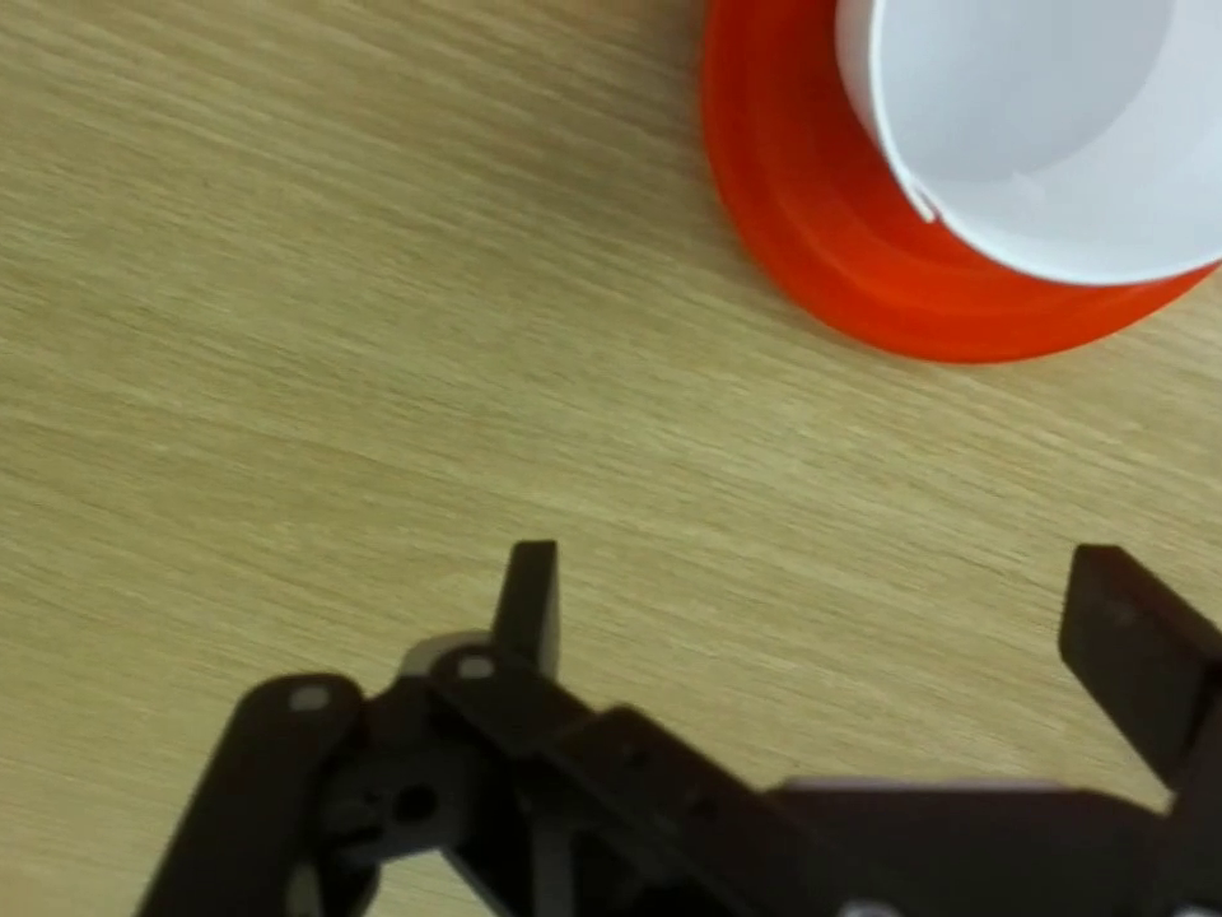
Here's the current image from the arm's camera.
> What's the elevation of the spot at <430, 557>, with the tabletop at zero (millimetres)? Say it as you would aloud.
zero millimetres
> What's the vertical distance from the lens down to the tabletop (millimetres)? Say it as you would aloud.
two hundred thirty millimetres
